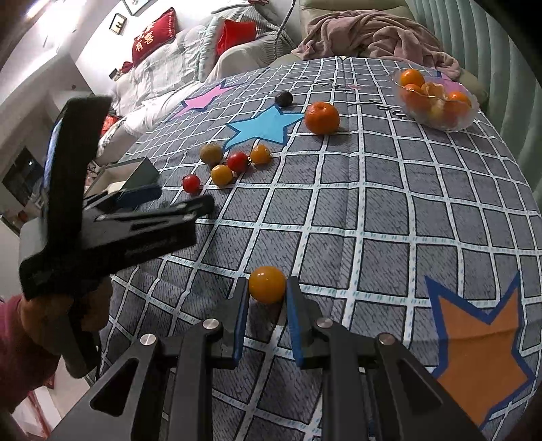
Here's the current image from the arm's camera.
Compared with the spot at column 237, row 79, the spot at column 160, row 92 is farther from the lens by 0.976 m.
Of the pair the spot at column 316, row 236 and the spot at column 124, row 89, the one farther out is the spot at column 124, row 89.
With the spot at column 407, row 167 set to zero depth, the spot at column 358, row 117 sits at 0.058 m.
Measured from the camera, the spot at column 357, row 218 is 0.138 m away.
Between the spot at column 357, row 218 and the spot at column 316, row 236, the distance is 0.033 m.
